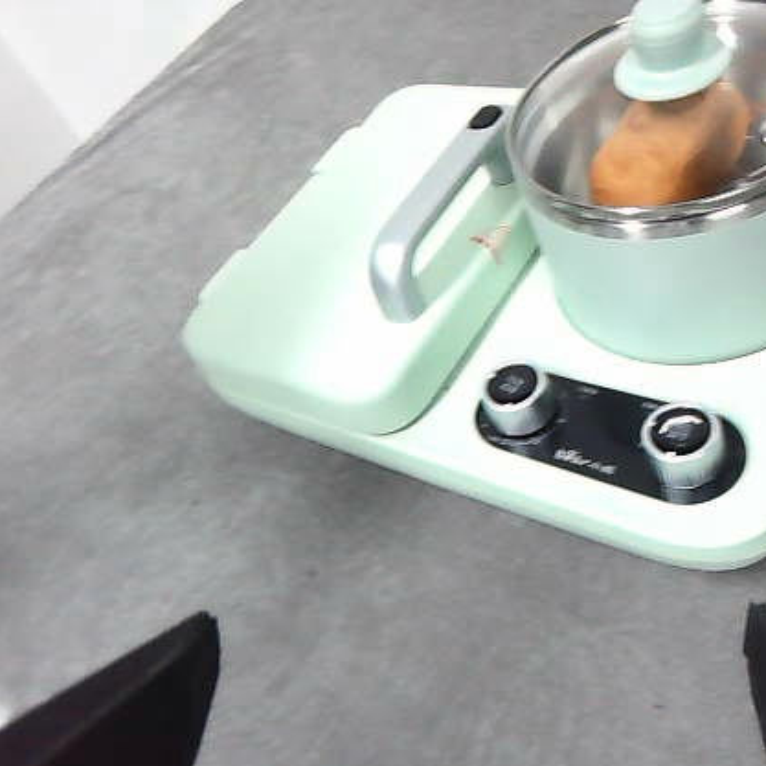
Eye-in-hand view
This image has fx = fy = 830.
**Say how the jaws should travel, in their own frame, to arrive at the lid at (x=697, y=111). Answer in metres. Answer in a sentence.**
The fingertips will meet the lid at (x=697, y=111) after a gripper-frame move of 0.09 metres to the right, 0.07 metres up and 0.29 metres forward.

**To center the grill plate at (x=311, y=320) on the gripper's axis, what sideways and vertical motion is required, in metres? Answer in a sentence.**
The in-plane displacement from the gripper axis to the grill plate at (x=311, y=320) amounts to 0.09 metres to the left and 0.03 metres down.

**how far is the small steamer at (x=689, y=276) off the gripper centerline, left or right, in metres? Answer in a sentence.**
Laterally, the small steamer at (x=689, y=276) lies away from the gripper tips by 0.09 metres to the right.

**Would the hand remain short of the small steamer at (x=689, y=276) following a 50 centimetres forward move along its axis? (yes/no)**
No.

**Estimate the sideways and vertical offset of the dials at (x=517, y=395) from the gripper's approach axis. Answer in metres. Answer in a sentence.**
Aligning the claw with the dials at (x=517, y=395) in the tool frame takes 0.02 metres to the right and 0.05 metres down.

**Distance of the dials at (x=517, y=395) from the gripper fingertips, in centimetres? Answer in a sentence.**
The dials at (x=517, y=395) is located 28 centimetres from the end effector's fingertips.

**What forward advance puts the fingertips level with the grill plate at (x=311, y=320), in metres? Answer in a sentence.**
The remaining forward travel before the fingers are even with the grill plate at (x=311, y=320) is 0.34 metres.

